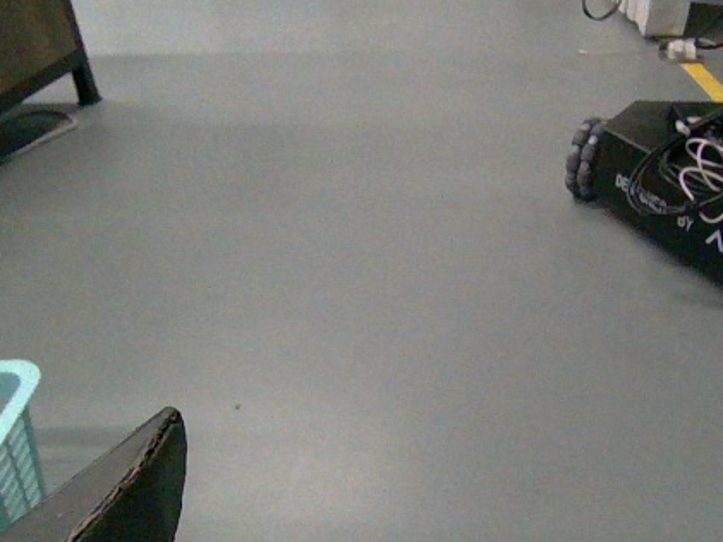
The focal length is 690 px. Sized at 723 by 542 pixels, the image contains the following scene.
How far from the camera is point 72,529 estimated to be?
0.07 m

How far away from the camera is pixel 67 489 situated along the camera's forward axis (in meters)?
0.08

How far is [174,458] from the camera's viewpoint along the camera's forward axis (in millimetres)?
95

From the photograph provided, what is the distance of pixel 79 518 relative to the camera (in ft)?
0.25

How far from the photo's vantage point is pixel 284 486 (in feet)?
2.49
